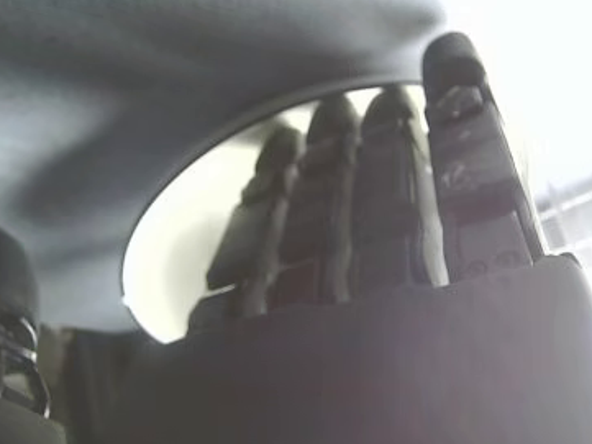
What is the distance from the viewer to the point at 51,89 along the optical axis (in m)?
0.15

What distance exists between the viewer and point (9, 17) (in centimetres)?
11.7

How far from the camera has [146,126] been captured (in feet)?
0.60

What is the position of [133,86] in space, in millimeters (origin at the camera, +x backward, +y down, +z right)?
(-157, -41, -49)

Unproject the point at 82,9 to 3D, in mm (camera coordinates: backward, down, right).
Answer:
(-122, -50, -50)

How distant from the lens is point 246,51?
6.18 inches

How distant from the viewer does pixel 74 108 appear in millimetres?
160

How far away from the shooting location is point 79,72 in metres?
0.14

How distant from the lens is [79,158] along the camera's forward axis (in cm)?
19.2

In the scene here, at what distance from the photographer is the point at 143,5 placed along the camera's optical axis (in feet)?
0.42

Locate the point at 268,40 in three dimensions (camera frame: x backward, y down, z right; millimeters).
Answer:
(-154, -52, -8)

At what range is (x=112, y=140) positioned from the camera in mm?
185
